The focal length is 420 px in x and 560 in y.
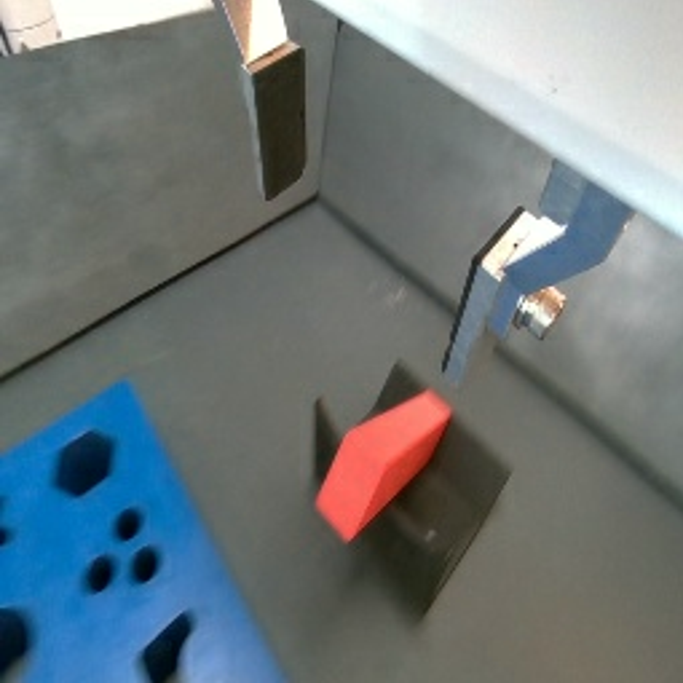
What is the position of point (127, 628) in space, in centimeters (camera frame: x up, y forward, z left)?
(-12.5, 23.8, 12.4)

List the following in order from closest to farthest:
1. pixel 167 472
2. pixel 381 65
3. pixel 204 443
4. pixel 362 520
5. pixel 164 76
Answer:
pixel 362 520 → pixel 167 472 → pixel 204 443 → pixel 164 76 → pixel 381 65

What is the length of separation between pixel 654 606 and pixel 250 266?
1.478 ft

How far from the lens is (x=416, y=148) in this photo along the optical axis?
1.717 feet

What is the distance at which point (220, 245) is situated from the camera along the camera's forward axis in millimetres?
507

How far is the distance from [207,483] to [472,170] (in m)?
0.381

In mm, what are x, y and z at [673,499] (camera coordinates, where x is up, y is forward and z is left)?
(-104, 368, -291)

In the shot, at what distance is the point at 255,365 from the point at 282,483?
0.106 meters

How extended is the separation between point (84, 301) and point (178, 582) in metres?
0.276

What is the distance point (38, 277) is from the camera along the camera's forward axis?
1.319ft

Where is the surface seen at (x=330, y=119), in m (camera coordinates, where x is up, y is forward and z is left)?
(0.237, 0.594, 0.015)

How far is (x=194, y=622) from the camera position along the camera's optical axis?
246mm

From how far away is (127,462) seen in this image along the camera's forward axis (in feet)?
0.972

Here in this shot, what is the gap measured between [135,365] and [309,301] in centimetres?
18.8

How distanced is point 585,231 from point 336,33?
0.614m

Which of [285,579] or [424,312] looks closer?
[285,579]

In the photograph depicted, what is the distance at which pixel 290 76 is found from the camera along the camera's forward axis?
0.119 m

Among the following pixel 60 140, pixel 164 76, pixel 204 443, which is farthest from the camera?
pixel 164 76

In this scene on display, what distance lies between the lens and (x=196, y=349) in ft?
1.405

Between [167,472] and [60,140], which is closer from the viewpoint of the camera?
[167,472]

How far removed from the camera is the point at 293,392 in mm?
406

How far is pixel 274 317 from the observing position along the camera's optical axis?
46.1 centimetres
